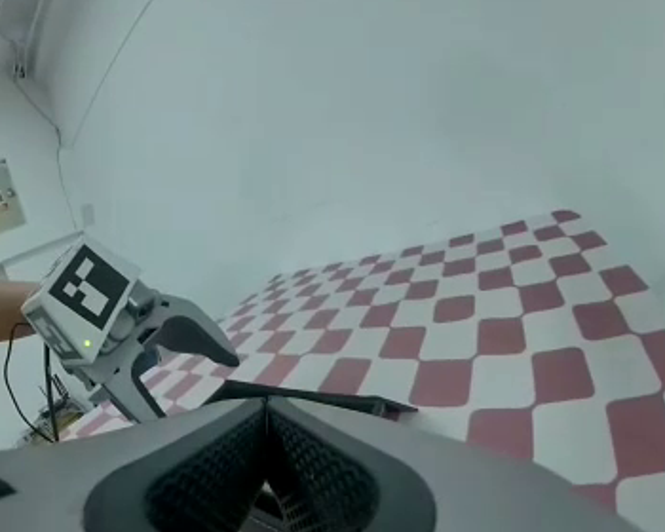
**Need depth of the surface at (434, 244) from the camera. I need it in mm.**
831 mm.

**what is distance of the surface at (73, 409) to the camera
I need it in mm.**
1387 mm.

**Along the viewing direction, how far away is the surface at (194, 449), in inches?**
3 in.

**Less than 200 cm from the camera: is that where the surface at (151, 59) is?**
Yes.

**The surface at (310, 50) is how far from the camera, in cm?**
75 cm.

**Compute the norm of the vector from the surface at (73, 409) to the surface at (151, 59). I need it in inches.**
90 in.

